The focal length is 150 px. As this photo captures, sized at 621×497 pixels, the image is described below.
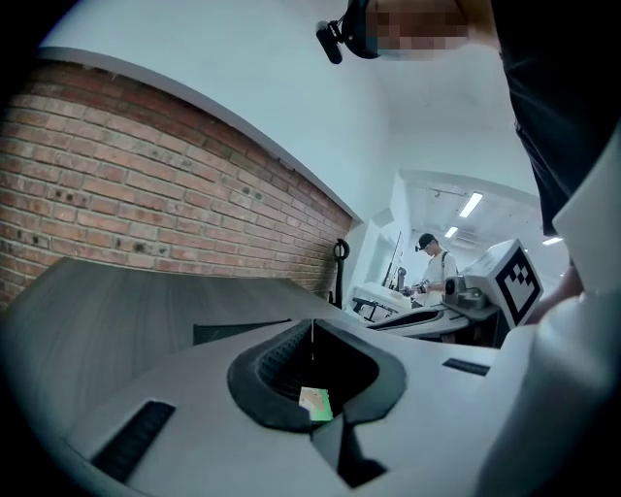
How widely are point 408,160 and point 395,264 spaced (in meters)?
1.751

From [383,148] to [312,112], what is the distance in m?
1.155

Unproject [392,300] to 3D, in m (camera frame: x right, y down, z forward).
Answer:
(0.787, 0.508, 1.269)

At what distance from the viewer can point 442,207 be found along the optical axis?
293.2 cm

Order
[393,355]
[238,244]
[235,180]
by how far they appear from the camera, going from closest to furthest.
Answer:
[393,355], [235,180], [238,244]

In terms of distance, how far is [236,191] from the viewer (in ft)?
1.986

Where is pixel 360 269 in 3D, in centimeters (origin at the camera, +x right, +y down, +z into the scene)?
(50.9, 22.0, 146.2)

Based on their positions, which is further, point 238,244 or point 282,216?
point 282,216

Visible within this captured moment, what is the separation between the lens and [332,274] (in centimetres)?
146.4

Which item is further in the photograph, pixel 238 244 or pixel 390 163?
pixel 390 163

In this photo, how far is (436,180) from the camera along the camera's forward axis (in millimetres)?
1212

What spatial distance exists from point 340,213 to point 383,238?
1.196m

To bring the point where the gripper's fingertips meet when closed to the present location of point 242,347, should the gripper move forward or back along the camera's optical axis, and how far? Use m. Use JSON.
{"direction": "back", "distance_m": 0.046}

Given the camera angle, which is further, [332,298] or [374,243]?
[374,243]

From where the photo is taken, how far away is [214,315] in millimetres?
378

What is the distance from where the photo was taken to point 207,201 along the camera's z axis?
521 mm

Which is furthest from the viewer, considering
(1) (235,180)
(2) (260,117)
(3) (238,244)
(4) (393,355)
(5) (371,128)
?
(5) (371,128)

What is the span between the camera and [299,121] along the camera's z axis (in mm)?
579

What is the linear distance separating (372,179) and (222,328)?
1.541 m

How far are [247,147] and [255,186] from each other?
195 millimetres

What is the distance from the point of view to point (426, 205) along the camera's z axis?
10.549 ft

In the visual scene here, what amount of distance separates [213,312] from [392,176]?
1716 millimetres

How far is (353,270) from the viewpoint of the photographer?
136.5 centimetres

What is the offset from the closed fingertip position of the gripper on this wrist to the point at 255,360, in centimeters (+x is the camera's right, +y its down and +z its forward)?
(-3.4, -0.2, -5.5)

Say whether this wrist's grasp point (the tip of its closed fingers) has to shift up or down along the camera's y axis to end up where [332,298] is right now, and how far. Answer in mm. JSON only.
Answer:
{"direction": "down", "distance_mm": 369}

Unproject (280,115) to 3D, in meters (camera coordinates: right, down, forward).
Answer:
(-0.133, -0.585, 0.503)

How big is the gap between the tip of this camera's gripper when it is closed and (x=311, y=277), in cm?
112.3
